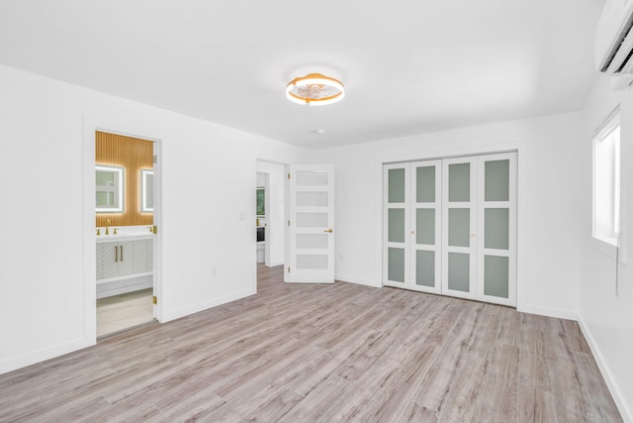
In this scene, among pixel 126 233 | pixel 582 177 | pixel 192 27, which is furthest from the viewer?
pixel 126 233

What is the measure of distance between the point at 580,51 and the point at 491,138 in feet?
6.28

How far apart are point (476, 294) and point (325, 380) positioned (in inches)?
117

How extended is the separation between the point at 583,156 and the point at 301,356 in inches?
148

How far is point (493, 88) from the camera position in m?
2.83

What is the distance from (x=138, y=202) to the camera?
5.04m

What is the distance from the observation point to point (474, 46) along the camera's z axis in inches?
82.1

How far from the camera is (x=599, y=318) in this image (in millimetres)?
2592

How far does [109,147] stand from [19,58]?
2554mm

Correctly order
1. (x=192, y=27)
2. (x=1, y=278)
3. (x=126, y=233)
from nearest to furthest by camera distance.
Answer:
(x=192, y=27), (x=1, y=278), (x=126, y=233)

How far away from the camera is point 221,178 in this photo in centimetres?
408

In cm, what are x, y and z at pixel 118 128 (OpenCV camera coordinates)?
(-205, -86, 308)

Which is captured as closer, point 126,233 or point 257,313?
point 257,313

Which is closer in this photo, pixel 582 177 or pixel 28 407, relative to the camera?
pixel 28 407

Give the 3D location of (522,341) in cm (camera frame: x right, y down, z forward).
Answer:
(206, 129, 297)

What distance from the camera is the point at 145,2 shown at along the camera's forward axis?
1.66 m

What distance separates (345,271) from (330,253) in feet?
1.64

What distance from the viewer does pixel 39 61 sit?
233cm

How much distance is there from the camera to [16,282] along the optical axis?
2451mm

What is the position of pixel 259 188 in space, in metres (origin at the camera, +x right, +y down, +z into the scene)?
(-1.41, -0.56, 7.38)

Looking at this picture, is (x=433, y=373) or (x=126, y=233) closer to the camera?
(x=433, y=373)

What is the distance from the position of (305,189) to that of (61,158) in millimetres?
3322

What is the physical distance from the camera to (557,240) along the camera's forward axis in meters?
3.62
